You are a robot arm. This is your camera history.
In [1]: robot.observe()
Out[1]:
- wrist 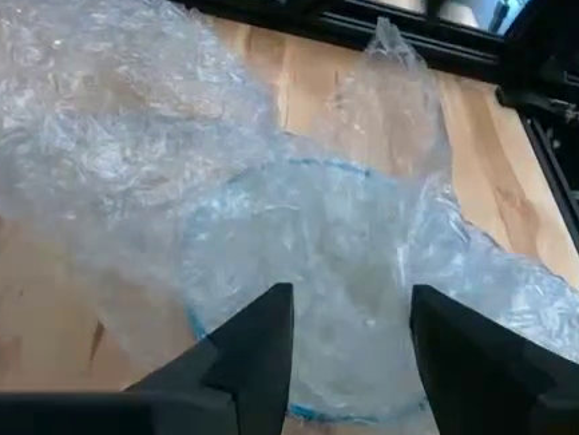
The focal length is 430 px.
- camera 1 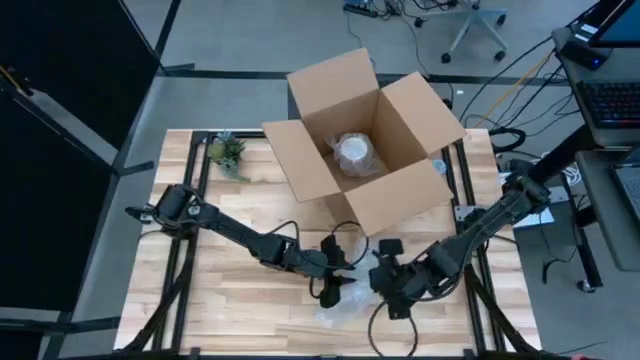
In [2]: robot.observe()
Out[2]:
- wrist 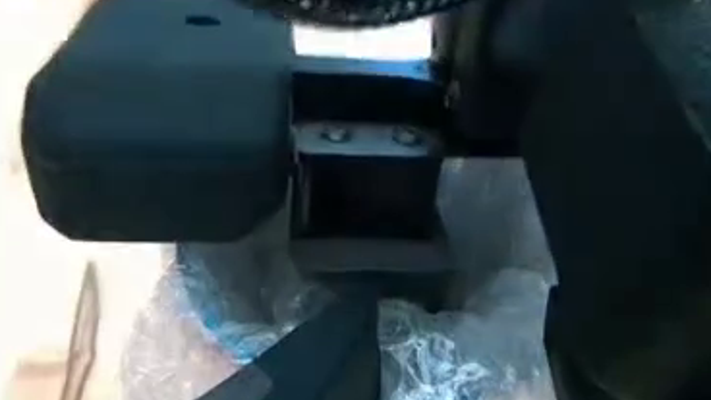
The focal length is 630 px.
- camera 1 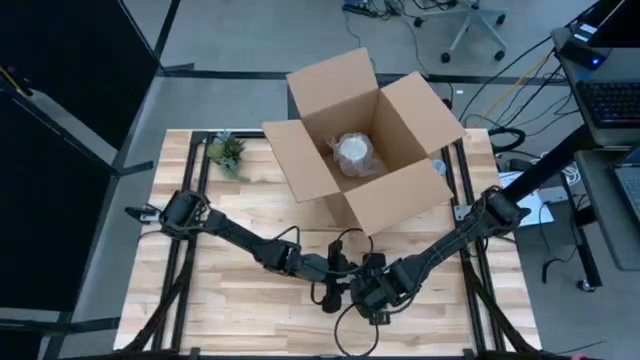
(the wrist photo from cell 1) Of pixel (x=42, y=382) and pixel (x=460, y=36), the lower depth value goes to pixel (x=42, y=382).
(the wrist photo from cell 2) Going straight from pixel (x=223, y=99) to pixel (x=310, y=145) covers 1.7 centimeters.
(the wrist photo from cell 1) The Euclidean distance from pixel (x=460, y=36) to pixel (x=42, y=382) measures 37.4 centimeters.
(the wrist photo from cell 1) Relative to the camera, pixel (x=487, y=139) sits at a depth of 30.0 centimeters.
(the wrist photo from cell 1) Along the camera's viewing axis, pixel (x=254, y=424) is 6.5 centimeters out.
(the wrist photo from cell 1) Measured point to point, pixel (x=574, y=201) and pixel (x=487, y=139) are 7.0 centimeters apart.
